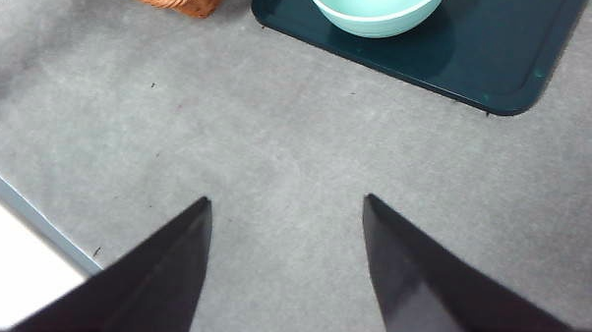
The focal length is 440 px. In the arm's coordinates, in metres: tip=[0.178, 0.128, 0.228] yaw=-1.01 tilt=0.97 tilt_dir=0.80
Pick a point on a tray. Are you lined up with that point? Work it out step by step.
Tray: pixel (494, 36)
Spot straight below the gripper: (384, 309)
Offset right in the picture ≈ 0.109 m
Offset up in the picture ≈ 0.194 m
Picture right, in the arm's axes = (cos(yaw), sin(yaw)) = (cos(-1.01), sin(-1.01)) = (0.532, -0.847)
Picture up, in the arm's axes = (-sin(yaw), cos(yaw)) = (0.847, 0.532)
Move = offset right * picture right + offset up * picture up = 0.109 * (0.532, -0.847) + 0.194 * (0.847, 0.532) = (0.222, 0.011) m
Target = tip + move = (0.178, 0.128) + (0.222, 0.011) = (0.400, 0.139) m
Length of the move = sqrt(0.222^2 + 0.011^2) = 0.222 m
Lined up (within 0.02 m)? 0.222 >= 0.02, so no
